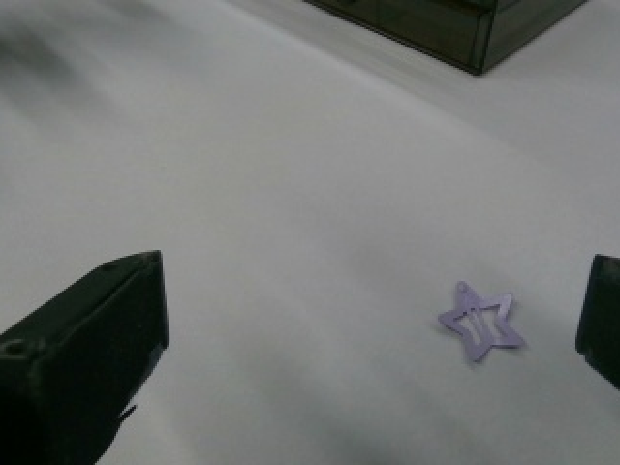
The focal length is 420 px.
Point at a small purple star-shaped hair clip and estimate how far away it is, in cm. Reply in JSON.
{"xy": [469, 305], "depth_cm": 15.4}
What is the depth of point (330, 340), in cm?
15.1
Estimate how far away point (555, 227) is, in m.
0.172
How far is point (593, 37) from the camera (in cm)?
25.6
